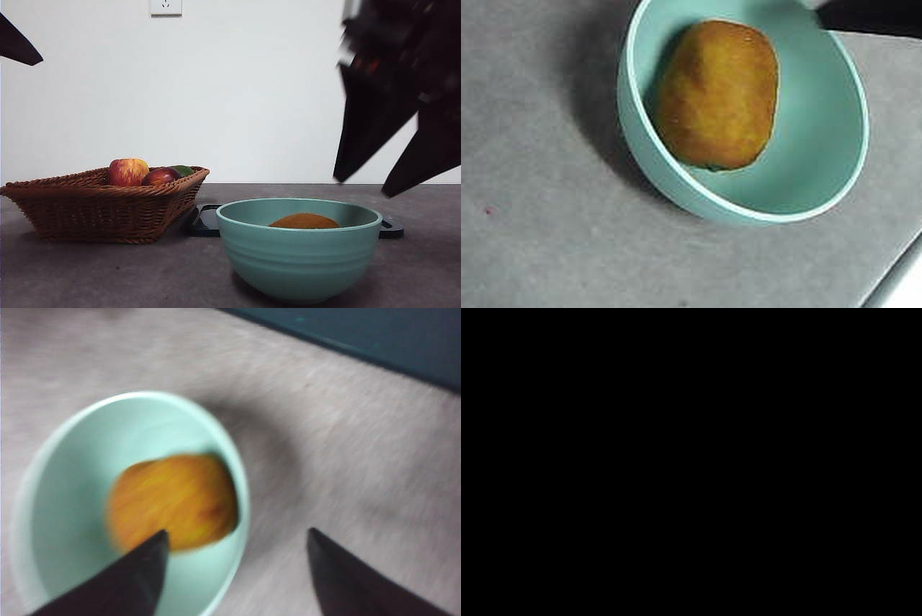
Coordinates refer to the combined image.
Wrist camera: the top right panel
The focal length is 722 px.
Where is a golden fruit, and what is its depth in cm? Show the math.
Position in the image: (717, 93)
Edge pixels: (703, 166), (730, 22)
Apparent span = √((730 - 703)² + (166 - 22)²) = 147 px
Real span ≈ 6.7 cm
Distance from the camera = focal length · real span / apparent span = 722 · 6.7 / 147 = 32.9 cm
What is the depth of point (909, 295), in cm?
39.3
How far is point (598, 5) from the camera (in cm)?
35.4
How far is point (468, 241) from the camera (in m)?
0.289
